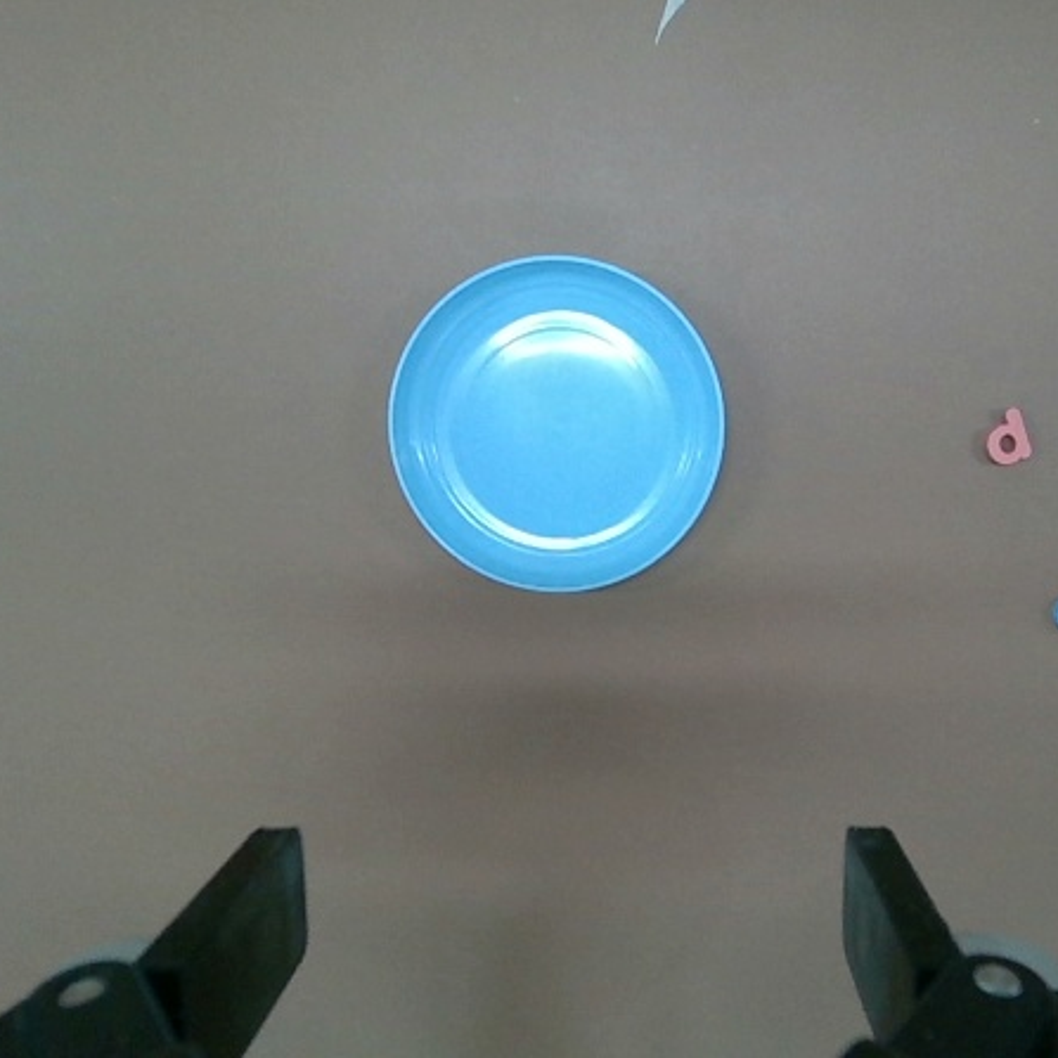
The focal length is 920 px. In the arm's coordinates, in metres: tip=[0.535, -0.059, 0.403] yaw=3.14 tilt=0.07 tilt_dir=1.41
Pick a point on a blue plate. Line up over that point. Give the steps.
Blue plate: pixel (557, 422)
Where the gripper would land: (625, 497)
Gap right in the image ≈ -0.040 m
Gap up in the image ≈ 0.046 m
Image right, in the arm's axes = (cos(yaw), sin(yaw)) = (cos(3.14), sin(3.14)) = (-1.000, 0.002)
Image up, in the arm's axes = (-sin(yaw), cos(yaw)) = (-0.002, -1.000)
Move = gap right * image right + gap up * image up = -0.040 * (-1.000, 0.002) + 0.046 * (-0.002, -1.000) = (0.040, -0.046) m
New position = tip + move = (0.535, -0.059) + (0.040, -0.046) = (0.575, -0.105) m
Distance to move = sqrt(0.040^2 + (-0.046)^2) = 0.061 m
Lined up before moving (within 0.02 m)? 0.061 >= 0.02, so no
